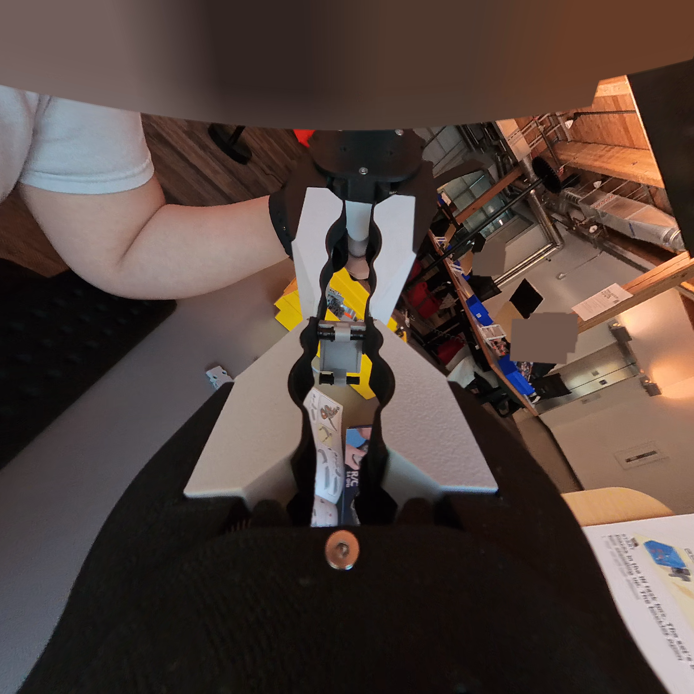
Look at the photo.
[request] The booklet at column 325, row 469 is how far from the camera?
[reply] Estimated at 425 millimetres.
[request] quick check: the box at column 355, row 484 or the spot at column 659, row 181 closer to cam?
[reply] That's the box at column 355, row 484.
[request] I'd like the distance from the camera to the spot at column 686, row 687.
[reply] About 269 millimetres from the camera.
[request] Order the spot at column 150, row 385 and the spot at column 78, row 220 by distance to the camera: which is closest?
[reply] The spot at column 78, row 220 is closer to the camera.
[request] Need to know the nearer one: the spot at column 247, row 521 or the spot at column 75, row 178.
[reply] It looks like the spot at column 247, row 521 is nearer.
